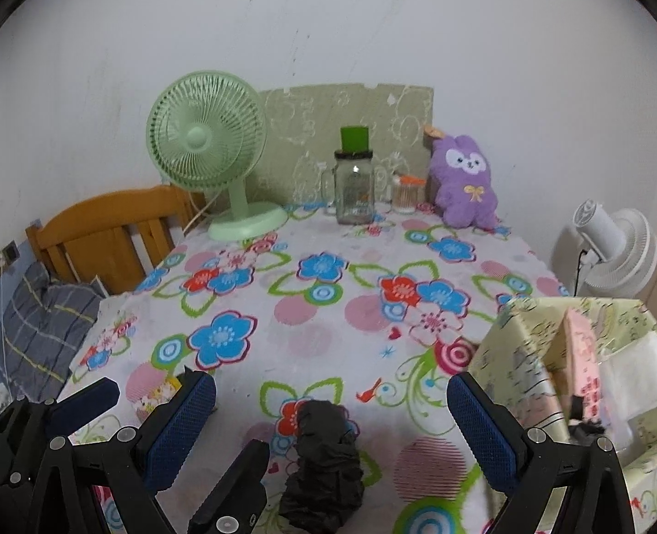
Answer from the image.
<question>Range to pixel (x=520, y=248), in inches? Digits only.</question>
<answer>17.4</answer>
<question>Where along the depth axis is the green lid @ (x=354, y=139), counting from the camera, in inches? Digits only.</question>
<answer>18.6</answer>
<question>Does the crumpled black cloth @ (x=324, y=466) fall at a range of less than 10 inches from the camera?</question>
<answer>Yes</answer>
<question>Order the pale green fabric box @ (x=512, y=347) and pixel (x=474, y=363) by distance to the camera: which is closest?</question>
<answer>pale green fabric box @ (x=512, y=347)</answer>
